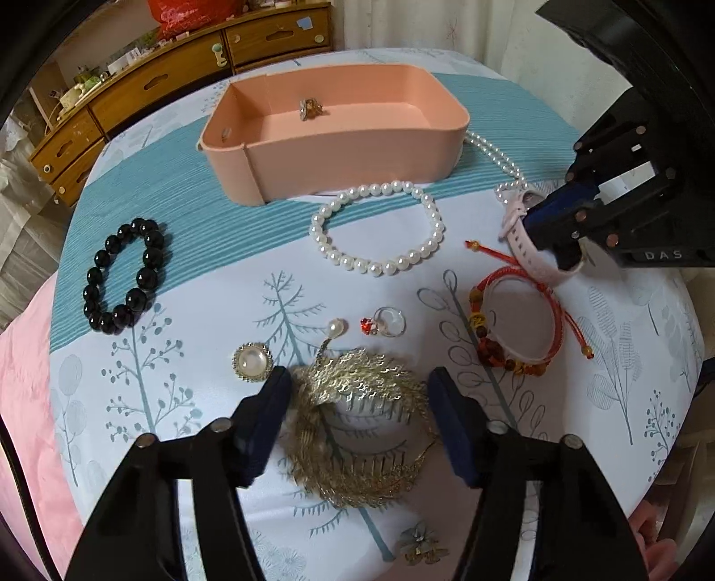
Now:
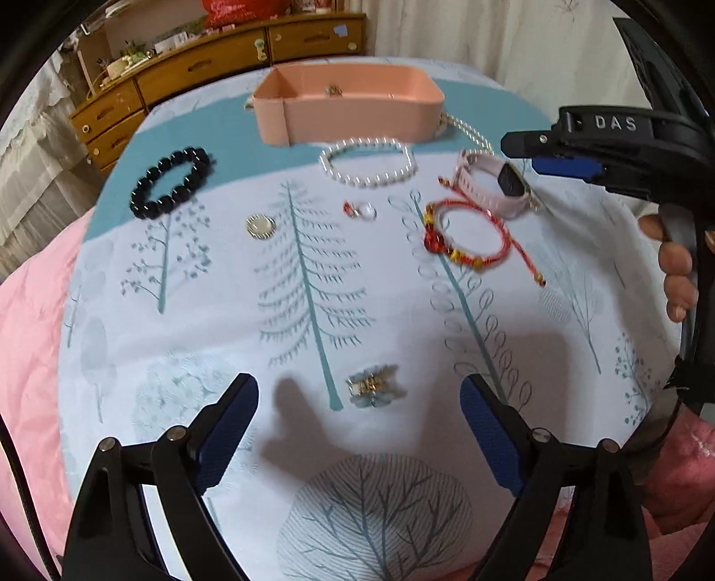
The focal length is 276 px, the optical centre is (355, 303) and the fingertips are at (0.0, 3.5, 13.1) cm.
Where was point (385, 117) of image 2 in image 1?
[392, 152]
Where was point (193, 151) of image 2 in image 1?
[143, 224]
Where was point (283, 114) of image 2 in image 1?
[248, 164]
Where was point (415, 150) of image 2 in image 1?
[435, 194]
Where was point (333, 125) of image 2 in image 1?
[320, 168]
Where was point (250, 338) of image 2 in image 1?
[282, 511]
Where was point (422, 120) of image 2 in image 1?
[442, 152]
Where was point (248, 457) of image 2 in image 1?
out of view
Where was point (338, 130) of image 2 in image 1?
[327, 174]
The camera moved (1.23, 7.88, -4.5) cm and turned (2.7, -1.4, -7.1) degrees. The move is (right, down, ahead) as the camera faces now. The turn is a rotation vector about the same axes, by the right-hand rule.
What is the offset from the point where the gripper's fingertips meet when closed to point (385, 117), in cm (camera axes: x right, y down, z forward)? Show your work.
Match in image 1: (392, 152)
Lens distortion: too large to triangulate
Depth by eye: about 19.2 cm
Right of the camera: about 2.5 cm
Down from the camera: about -15.6 cm
Offset = (right, down, depth) - fingertips = (2.5, -15.6, 19.2) - (0.0, 3.5, 13.1) = (2.5, -19.1, 6.1) cm
Between the fingers? no
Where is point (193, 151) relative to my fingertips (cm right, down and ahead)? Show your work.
Match in image 1: (143, 224)
Lens distortion: too large to triangulate
Depth by eye: about 20.2 cm
Right of the camera: about -15.7 cm
Down from the camera: about -14.7 cm
Offset = (right, down, depth) - fingertips = (-15.7, -14.7, 20.2) - (0.0, 3.5, 13.1) = (-15.7, -18.2, 7.1) cm
Between the fingers? no
